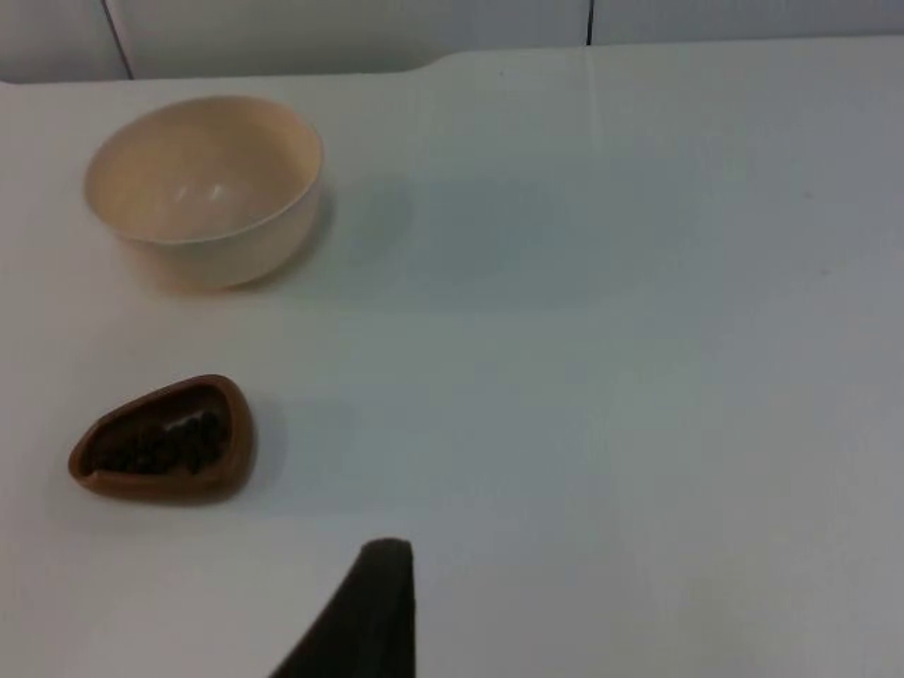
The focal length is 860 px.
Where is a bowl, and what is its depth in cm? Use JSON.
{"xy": [205, 184], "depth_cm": 60.0}
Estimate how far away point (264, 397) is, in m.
0.50
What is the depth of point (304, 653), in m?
0.09
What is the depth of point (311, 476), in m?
0.47
